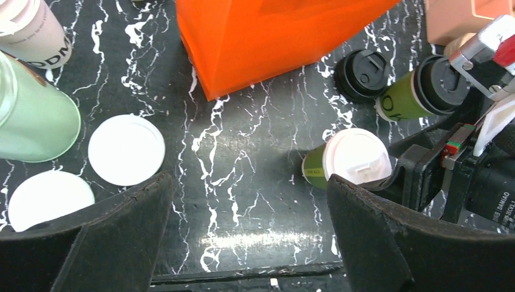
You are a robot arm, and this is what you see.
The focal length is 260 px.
Would moving the white-lidded cup at <34, 41> a bit to the right, as the camera sees it, bring it sideways closer to the black lid at <362, 72>? -> yes
If this camera image were flipped horizontally once, which side of the round white plastic lid at <126, 148> would the black lid at <362, 72> be on: right or left? -> left
Would a block dropped immediately to the image-left of the pale green tumbler at <40, 117> crowd the space between the pale green tumbler at <40, 117> and the round white plastic lid at <126, 148>? -> no
If the white-lidded cup at <34, 41> slid a bit leftward in the camera's view, would the room between it and the gripper become larger or smaller? -> larger
Is `depth(the black lid at <362, 72>) - depth(the white-lidded cup at <34, 41>)` negative or positive? -> positive
Suppose a half-photo thumbnail must exclude the pale green tumbler at <40, 117>. Which half, left or right, should it show? -> right
